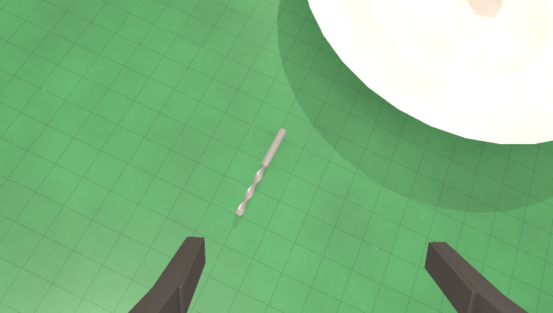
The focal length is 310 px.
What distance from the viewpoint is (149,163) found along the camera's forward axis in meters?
0.199

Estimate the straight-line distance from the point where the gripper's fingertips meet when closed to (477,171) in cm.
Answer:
16.2

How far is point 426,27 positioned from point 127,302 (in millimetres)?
278

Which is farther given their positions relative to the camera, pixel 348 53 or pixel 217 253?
pixel 348 53

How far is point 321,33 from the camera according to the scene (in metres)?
0.237

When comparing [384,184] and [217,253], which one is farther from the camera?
[384,184]

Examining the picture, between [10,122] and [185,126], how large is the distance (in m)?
0.108

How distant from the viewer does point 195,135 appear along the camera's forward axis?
0.678ft

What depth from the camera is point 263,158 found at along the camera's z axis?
0.206 metres

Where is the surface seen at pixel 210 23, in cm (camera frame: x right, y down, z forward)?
(-4.8, -9.8, 23.1)

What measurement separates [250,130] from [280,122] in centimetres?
2.2

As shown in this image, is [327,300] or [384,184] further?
[384,184]

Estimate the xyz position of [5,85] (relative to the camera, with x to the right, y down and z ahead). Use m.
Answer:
(-0.176, -0.046, 0.204)

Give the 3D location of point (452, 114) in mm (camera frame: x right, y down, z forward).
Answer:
(117, -28, 208)

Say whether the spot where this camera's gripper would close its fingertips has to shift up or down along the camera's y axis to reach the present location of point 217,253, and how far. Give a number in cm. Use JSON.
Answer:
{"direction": "down", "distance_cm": 2.3}

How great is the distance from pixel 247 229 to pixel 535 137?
0.194m

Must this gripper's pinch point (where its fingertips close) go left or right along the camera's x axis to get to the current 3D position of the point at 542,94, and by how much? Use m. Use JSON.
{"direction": "right", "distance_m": 0.177}

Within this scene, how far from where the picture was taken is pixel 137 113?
0.207 metres

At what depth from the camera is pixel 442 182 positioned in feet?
0.698

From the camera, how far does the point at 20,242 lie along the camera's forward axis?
0.180 meters

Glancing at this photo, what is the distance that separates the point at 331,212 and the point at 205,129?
3.90 inches

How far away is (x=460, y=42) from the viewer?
24.1 cm

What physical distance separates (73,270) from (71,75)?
126 mm

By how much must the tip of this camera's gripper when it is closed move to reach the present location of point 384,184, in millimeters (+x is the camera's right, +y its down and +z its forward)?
(57, -17, 93)

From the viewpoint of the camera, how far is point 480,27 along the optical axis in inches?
9.72
